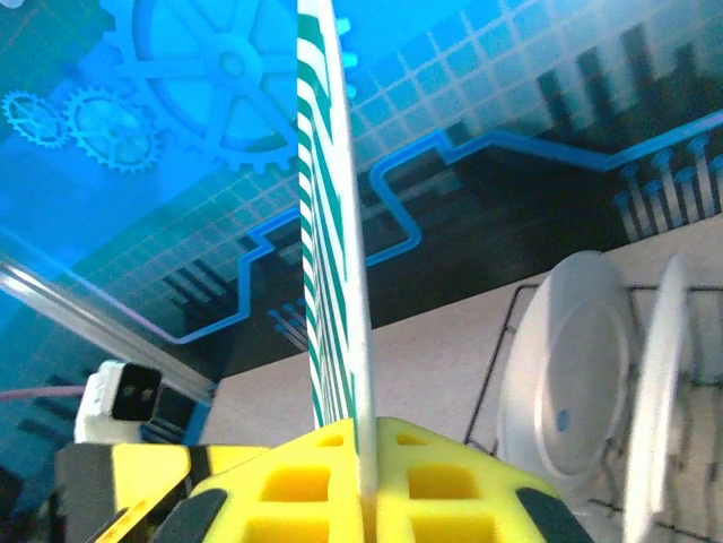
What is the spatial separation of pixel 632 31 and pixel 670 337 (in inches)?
12.97

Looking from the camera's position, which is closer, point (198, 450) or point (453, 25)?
point (198, 450)

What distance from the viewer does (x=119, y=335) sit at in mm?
909

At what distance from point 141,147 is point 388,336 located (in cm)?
49.1

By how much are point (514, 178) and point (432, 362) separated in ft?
1.01

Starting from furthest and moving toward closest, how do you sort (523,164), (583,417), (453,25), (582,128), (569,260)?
(523,164)
(582,128)
(453,25)
(583,417)
(569,260)

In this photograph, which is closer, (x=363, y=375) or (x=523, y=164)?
(x=363, y=375)

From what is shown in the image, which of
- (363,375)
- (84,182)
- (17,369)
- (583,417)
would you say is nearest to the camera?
(363,375)

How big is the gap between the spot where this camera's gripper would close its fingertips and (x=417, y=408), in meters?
0.60

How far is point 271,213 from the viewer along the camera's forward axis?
662mm

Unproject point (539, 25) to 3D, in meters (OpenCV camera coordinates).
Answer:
(0.180, -0.256, 0.448)

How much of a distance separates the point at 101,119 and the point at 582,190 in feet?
2.10

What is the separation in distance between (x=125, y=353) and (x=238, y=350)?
9.23 inches

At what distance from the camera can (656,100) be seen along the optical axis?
1.599ft

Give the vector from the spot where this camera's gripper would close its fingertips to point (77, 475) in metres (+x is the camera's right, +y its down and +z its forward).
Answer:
(-0.157, 0.074, 0.146)

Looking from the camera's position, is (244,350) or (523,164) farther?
(244,350)

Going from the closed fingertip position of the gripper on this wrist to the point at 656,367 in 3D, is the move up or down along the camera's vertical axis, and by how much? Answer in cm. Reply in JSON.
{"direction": "down", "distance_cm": 2.4}

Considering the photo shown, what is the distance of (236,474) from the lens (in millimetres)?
67

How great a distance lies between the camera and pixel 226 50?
498 mm

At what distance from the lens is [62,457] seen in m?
0.25

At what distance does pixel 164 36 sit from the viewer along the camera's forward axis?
494 mm

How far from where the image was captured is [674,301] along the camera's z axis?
0.31 m

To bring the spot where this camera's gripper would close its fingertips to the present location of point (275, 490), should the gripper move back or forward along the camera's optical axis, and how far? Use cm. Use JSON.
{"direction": "back", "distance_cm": 2.4}

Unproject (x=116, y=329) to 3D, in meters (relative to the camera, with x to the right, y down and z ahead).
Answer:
(-0.507, 0.111, 0.905)

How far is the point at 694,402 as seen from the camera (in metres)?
0.47

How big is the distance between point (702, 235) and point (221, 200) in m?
0.66

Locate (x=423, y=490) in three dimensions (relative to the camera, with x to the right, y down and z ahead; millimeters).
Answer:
(10, 35, 71)
